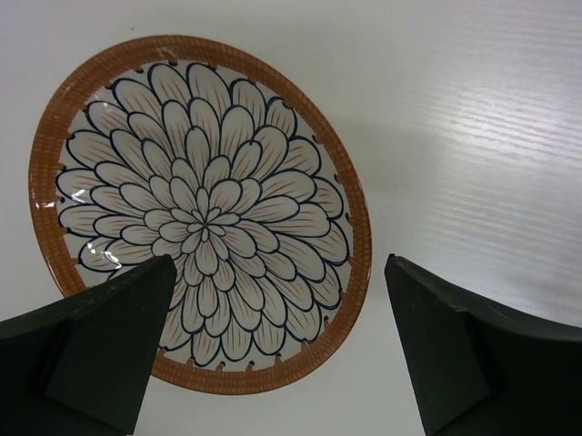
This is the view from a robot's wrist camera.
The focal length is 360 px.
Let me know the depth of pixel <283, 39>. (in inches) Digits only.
7.2
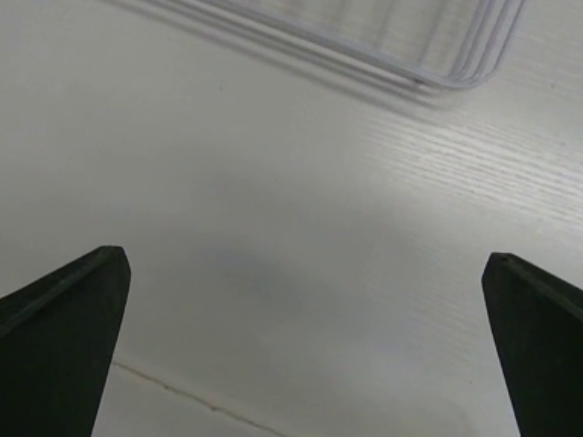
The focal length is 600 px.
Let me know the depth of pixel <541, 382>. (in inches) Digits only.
4.5
